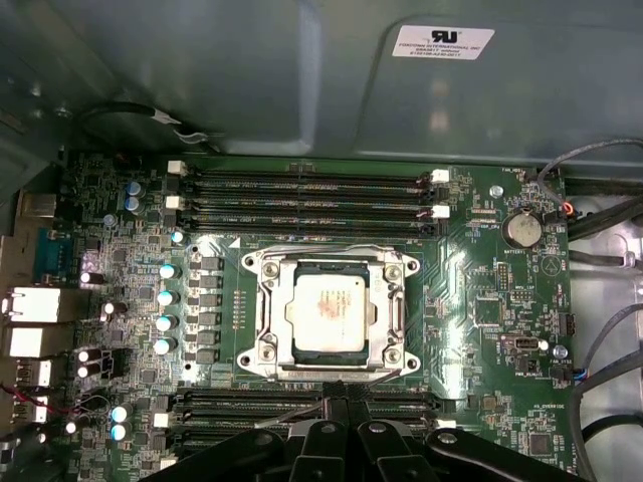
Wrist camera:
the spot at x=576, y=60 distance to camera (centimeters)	13.8
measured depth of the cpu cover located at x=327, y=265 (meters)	0.229
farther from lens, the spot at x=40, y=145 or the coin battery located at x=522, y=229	coin battery located at x=522, y=229
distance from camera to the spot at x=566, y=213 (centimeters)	22.2
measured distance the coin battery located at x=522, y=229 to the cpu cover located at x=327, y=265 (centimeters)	11.7
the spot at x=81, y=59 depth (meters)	0.149
